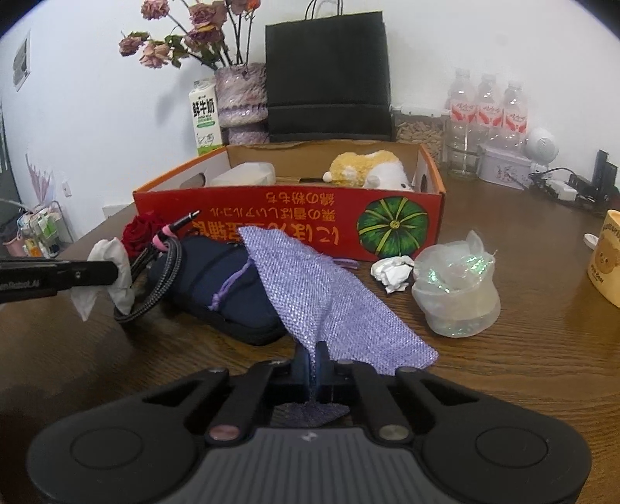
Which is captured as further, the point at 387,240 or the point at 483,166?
the point at 483,166

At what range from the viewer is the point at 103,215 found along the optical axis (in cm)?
115.3

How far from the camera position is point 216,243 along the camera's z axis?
24.2 centimetres

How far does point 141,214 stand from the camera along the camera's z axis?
27.6 cm

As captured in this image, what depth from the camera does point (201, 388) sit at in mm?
71

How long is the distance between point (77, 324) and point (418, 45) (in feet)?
2.510

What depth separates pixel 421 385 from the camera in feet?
0.240

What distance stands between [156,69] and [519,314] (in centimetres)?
106.8

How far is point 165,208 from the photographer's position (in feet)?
0.949

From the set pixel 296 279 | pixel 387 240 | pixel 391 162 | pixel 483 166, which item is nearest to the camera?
pixel 296 279

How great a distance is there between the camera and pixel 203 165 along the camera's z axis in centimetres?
42.5

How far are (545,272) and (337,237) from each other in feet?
0.741

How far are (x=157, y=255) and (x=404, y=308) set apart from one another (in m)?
0.220

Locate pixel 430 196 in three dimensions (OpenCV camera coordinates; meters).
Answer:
(0.094, -0.045, 0.209)

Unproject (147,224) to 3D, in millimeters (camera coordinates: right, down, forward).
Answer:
(-170, -33, 268)

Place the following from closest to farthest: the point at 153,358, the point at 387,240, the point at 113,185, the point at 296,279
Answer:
the point at 296,279, the point at 153,358, the point at 387,240, the point at 113,185

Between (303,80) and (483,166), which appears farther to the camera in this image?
(303,80)

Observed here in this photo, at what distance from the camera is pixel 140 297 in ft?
0.787

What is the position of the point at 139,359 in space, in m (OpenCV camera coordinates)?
(-0.127, 0.076, 0.176)

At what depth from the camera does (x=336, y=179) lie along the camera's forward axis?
1.302 ft

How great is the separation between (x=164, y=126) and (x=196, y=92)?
272mm

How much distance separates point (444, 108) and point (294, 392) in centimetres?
67.2
